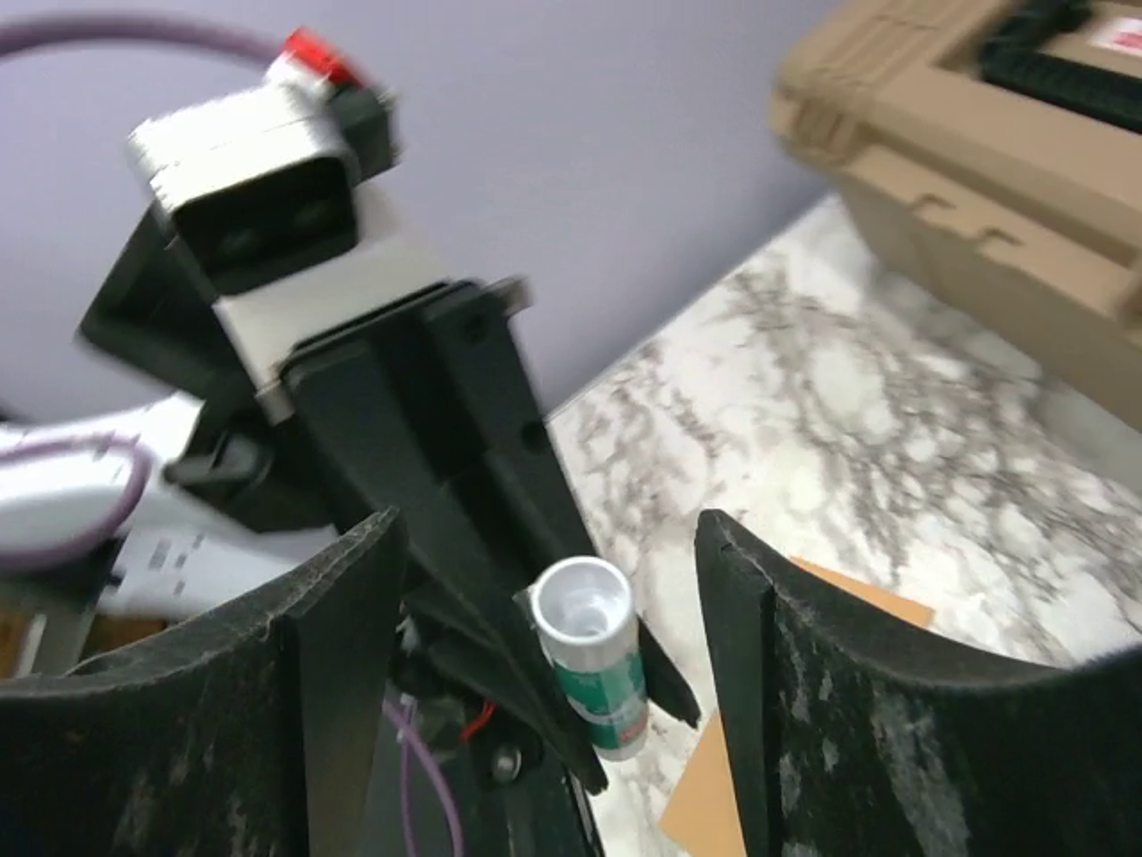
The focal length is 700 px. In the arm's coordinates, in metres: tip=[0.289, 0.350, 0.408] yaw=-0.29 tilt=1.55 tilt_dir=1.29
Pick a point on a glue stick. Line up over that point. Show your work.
Glue stick: at (598, 670)
Spot straight below the gripper: (941, 814)
Gap right in the image ≈ 0.001 m
Gap up in the image ≈ -0.027 m (measured in the arm's xy plane; from this camera angle, the point appears above the landing spot)
Image right, in the arm's axes = (cos(yaw), sin(yaw)) = (cos(-0.29), sin(-0.29)) = (0.958, -0.286)
Image up, in the arm's axes = (-sin(yaw), cos(yaw)) = (0.286, 0.958)
Move = gap right × image right + gap up × image up = 0.001 × (0.958, -0.286) + (-0.027) × (0.286, 0.958) = (-0.007, -0.026) m
New position = tip + move = (0.289, 0.350) + (-0.007, -0.026) = (0.282, 0.324) m
Length of the move = √((-0.007)² + (-0.026)²) = 0.027 m
Already lined up (within 0.02 m)? 0.027 ≥ 0.02, so no
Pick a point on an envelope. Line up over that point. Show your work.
Envelope: at (700, 806)
Spot straight below the gripper: (941, 814)
Gap right in the image ≈ -0.155 m
Gap up in the image ≈ 0.023 m
Image right, in the arm's axes = (cos(yaw), sin(yaw)) = (cos(-0.29), sin(-0.29)) = (0.958, -0.286)
Image up, in the arm's axes = (-sin(yaw), cos(yaw)) = (0.286, 0.958)
Move = gap right × image right + gap up × image up = -0.155 × (0.958, -0.286) + 0.023 × (0.286, 0.958) = (-0.142, 0.066) m
New position = tip + move = (0.289, 0.350) + (-0.142, 0.066) = (0.147, 0.416) m
Length of the move = √((-0.142)² + 0.066²) = 0.157 m
Already lined up (within 0.02 m)? 0.157 ≥ 0.02, so no
